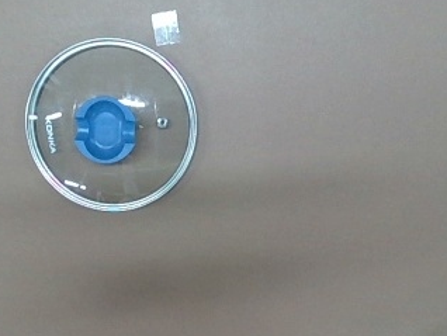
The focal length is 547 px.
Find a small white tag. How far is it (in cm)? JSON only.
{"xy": [166, 24], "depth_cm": 52.3}
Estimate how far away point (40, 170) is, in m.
0.55
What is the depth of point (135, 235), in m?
0.57
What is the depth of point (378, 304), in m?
0.59
